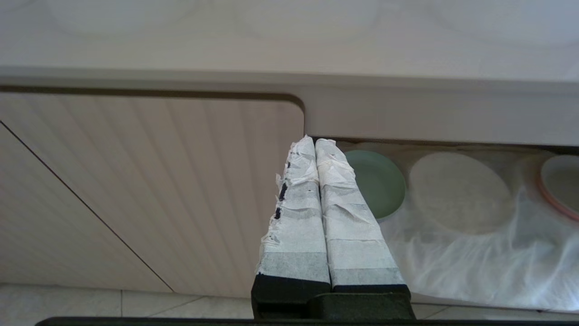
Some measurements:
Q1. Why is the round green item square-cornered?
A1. It isn't; it's round.

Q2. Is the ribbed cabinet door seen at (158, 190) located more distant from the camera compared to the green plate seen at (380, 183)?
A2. no

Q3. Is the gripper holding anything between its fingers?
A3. No, it appears to be empty.

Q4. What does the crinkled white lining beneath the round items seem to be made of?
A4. It looks like thin plastic sheeting or a soft fabric.

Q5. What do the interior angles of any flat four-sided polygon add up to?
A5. They add up to 360 degrees.

